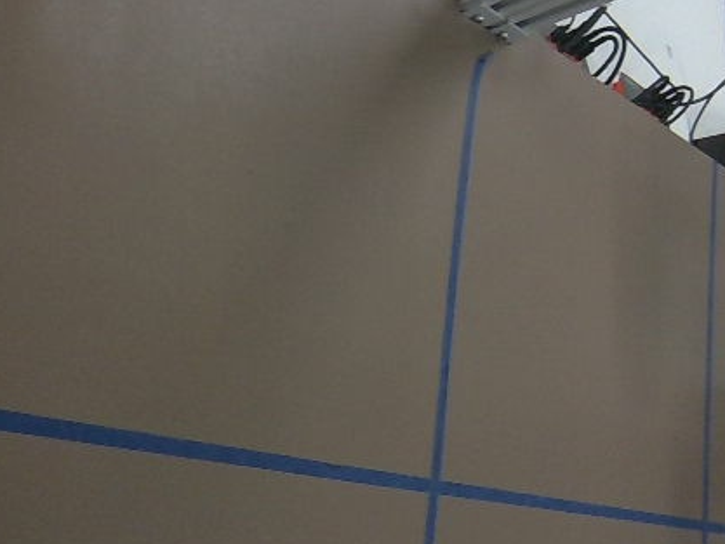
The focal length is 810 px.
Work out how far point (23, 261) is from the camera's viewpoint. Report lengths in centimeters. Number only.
41.4

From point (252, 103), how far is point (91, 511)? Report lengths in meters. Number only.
0.262

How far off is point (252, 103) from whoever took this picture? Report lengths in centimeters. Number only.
51.5

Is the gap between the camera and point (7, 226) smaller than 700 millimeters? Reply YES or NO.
YES.

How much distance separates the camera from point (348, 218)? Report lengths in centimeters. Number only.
56.0

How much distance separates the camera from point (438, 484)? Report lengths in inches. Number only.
23.4

